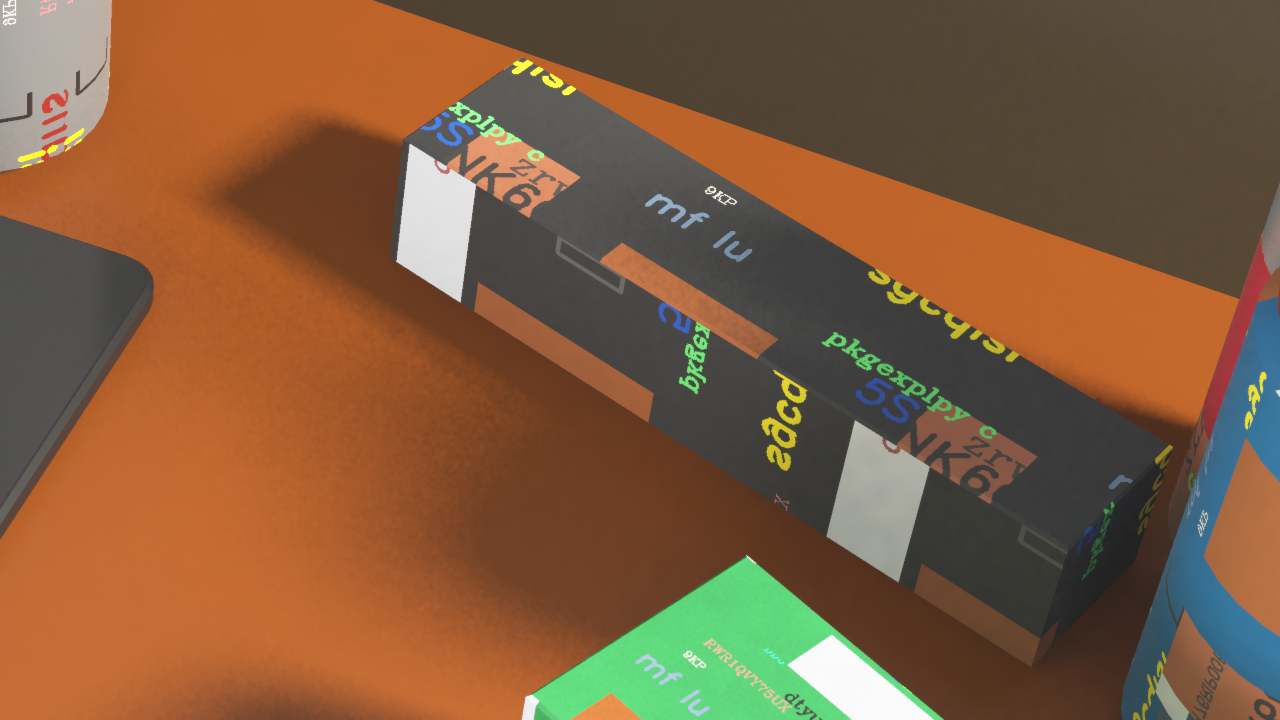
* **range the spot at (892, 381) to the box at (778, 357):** 2.7 cm
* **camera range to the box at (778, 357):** 80.4 cm
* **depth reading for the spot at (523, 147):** 84.6 cm
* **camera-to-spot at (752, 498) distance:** 82.7 cm
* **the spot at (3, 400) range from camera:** 80.6 cm
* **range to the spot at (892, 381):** 80.3 cm
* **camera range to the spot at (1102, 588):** 81.5 cm
